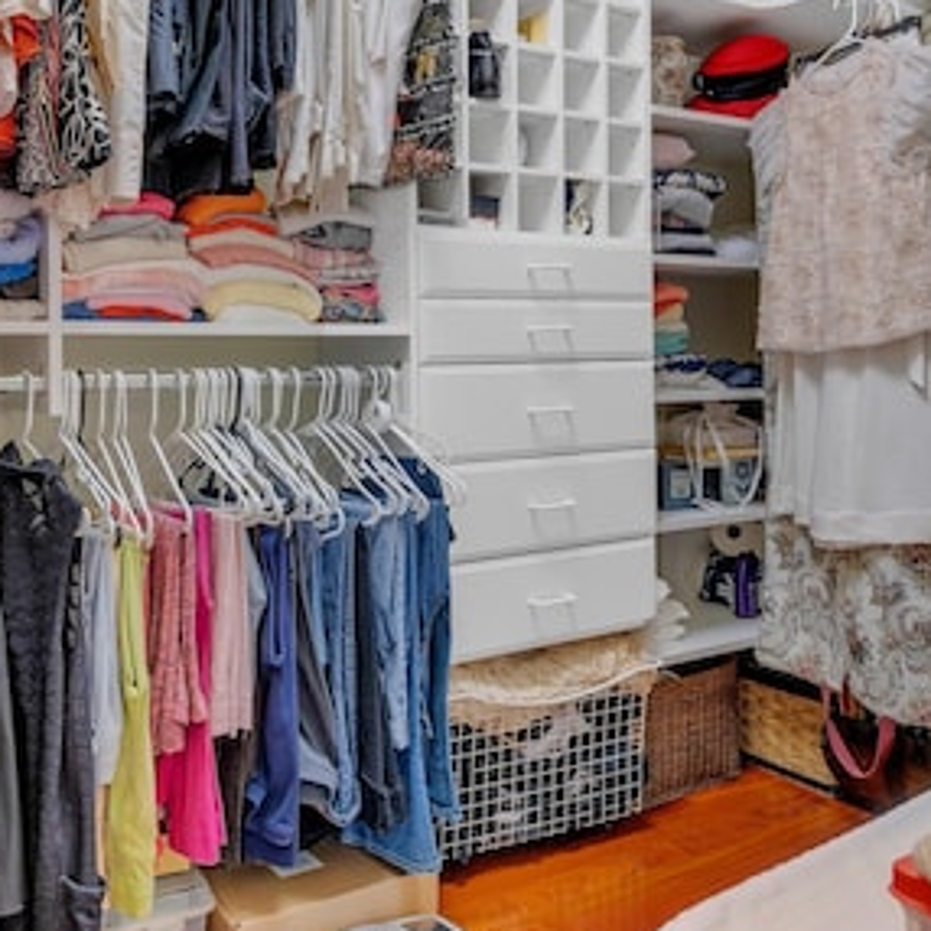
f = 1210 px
### Who's farther from the camera here, pixel 395,265 or the yellow garment at 131,750?
Pixel 395,265.

### More than 4 meters between the camera and pixel 366,538? True or false?
False.

### How far does pixel 200,812 lie from the point of view of this shot?
2.03 meters.

### What is the depth value of pixel 900,63?
2.51 meters.

### how far apart the yellow garment at 131,750 and pixel 200,812
0.17 meters.

